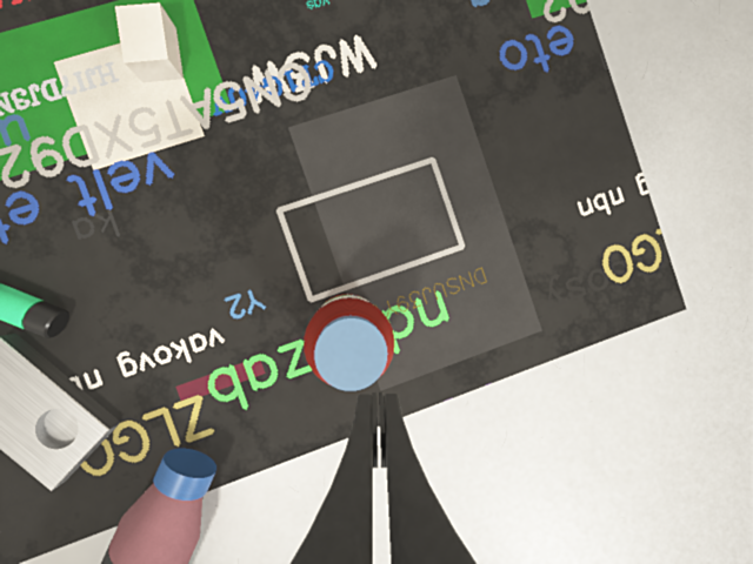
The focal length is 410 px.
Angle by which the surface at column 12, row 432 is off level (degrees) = 0°
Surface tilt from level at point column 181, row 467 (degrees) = 90°
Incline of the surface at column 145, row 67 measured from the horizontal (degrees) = 89°
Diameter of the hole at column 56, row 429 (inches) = 0.9 inches
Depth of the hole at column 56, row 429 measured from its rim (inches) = 0.3 inches
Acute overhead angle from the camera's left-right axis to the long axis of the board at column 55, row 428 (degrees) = 43°
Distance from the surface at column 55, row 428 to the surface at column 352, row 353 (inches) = 8.0 inches
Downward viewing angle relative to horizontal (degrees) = 85°
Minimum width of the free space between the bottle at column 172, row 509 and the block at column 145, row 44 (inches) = 8.7 inches
